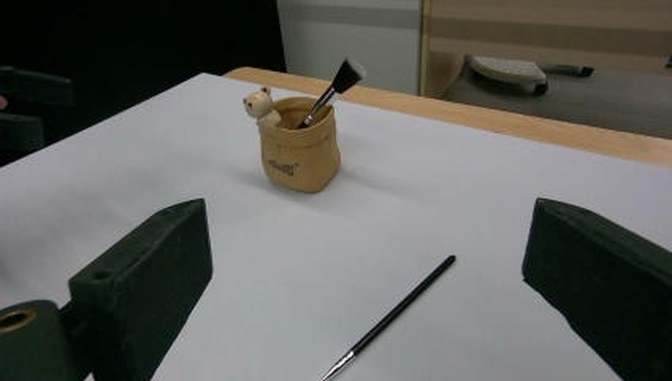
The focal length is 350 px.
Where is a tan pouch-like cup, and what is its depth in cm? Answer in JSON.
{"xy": [300, 151], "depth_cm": 32.9}
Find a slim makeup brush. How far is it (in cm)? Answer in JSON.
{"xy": [351, 73], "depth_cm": 31.4}
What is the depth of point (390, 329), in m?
0.24
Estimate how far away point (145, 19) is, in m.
1.18
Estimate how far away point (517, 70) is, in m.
1.72
